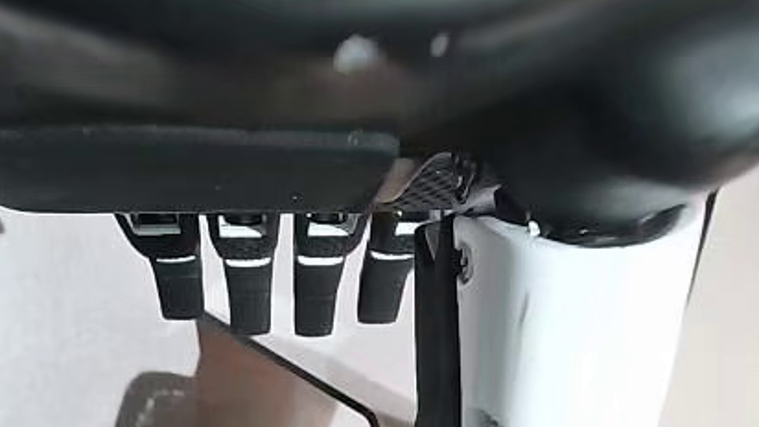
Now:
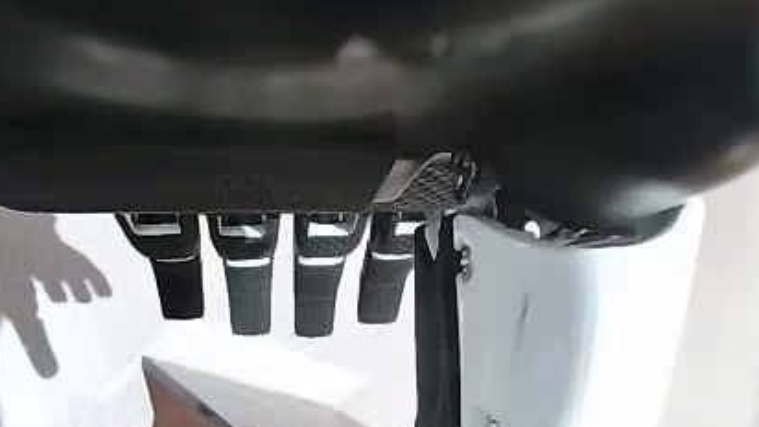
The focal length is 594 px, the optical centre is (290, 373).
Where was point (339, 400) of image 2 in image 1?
[335, 349]
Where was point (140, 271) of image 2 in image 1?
hidden
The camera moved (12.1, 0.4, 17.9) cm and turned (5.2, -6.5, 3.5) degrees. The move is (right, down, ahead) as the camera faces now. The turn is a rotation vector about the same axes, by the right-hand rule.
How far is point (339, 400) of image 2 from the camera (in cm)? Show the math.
Match in image 1: (335, 349)
Lens distortion: small
Corrected for the turn = (335, 349) rotated by (-5.2, 6.5, -3.5) degrees = (404, 398)
Disparity in x = 404 - 339 = 65 px
Pixels from centre = 404 - 290 = 114 px
Depth = (focal length · move right - pixels from centre · move ahead) / disparity = (594 · 12.1 - 114 · 17.9) / 65 = (7187.4 - 2040.6) / 65 = 5146.8 / 65 = 79.2 cm
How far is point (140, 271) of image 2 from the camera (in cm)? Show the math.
Match in image 1: hidden, so can't triangulate
Depth ≈ 62.6 cm
